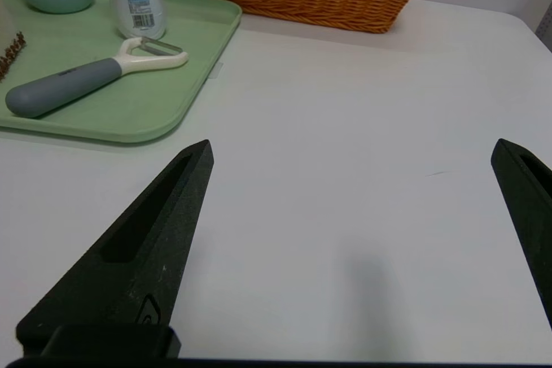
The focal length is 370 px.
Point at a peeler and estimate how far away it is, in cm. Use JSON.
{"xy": [39, 96], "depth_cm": 25.3}
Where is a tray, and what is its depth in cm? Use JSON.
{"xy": [132, 110], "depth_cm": 28.1}
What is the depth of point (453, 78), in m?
0.388
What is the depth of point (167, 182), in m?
0.096
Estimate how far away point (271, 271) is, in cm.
19.7
